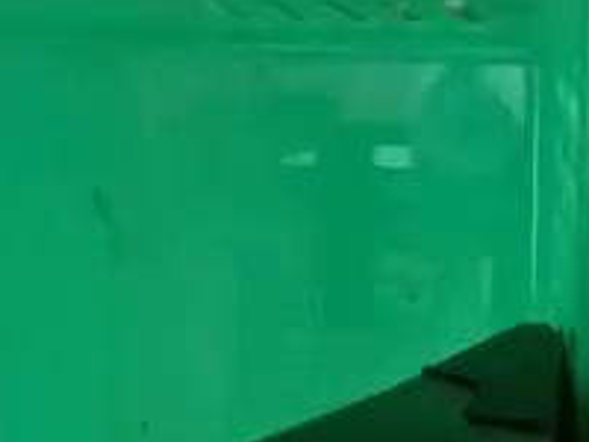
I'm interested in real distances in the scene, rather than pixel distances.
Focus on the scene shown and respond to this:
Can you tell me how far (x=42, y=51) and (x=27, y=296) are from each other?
47 millimetres

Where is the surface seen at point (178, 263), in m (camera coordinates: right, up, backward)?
(-0.021, -0.008, -0.185)

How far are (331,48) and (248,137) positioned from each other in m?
0.02

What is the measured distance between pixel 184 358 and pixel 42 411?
0.105 feet

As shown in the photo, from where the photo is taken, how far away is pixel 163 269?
0.610 feet

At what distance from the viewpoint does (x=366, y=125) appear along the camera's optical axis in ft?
0.56

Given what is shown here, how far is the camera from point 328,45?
0.558ft

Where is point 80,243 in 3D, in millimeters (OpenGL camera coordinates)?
(-39, -4, -191)

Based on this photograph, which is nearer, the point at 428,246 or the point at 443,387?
the point at 443,387

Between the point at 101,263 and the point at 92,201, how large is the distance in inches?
0.46

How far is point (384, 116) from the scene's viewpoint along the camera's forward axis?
6.72 inches

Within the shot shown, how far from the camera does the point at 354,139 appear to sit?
17.3 centimetres

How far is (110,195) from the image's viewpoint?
0.19 metres

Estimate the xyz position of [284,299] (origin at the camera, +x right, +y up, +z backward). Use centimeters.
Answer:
(-0.1, -1.4, -18.0)

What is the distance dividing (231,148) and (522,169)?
0.05 meters

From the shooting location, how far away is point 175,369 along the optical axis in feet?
0.61

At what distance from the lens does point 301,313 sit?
17.9cm

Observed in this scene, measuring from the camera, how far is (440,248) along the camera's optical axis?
170mm
